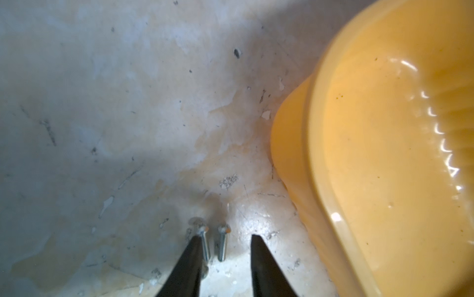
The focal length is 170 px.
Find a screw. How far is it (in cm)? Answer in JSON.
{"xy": [224, 229], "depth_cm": 11.6}
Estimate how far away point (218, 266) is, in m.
0.116
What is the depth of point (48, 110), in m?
0.103
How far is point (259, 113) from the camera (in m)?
0.121
